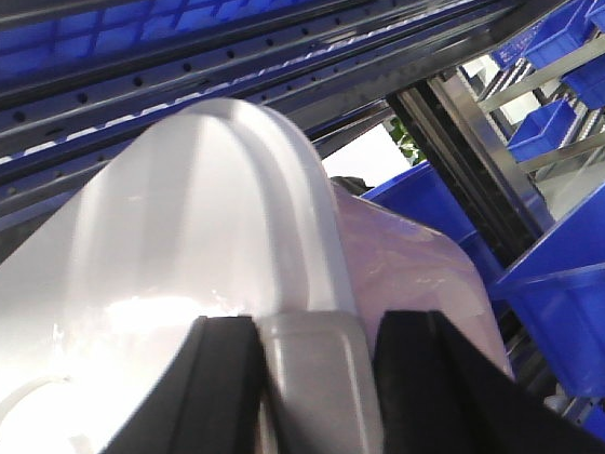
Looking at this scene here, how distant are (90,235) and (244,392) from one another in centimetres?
9.2

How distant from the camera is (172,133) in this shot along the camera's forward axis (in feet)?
0.483

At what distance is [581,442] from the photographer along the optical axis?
67mm

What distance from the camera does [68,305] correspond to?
0.148m

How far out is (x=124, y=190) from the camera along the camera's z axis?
0.505 ft

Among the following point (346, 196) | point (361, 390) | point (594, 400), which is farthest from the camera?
point (594, 400)

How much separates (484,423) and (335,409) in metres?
0.027

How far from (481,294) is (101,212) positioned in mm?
132

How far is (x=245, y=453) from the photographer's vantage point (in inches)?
2.98

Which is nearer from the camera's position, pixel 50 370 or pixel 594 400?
pixel 50 370

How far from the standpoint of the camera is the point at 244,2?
41.5 centimetres

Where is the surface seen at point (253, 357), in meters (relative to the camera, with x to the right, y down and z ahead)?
(-0.008, 0.022, 0.093)

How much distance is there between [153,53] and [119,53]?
0.030 m

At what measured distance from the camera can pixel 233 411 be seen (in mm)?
79

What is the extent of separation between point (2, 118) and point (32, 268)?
25.5cm

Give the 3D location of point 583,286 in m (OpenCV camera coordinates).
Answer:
(0.334, 0.071, 0.639)

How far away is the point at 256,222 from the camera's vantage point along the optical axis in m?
0.114

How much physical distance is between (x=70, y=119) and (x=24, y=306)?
29.2 centimetres

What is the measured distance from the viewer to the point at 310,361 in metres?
0.097

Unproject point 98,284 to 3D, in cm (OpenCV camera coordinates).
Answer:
(-5.5, 1.5, 14.7)

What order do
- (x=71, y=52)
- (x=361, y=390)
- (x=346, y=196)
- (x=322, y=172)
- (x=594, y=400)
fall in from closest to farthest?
1. (x=361, y=390)
2. (x=322, y=172)
3. (x=346, y=196)
4. (x=71, y=52)
5. (x=594, y=400)

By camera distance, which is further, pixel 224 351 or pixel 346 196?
pixel 346 196

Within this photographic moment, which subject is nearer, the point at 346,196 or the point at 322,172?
the point at 322,172
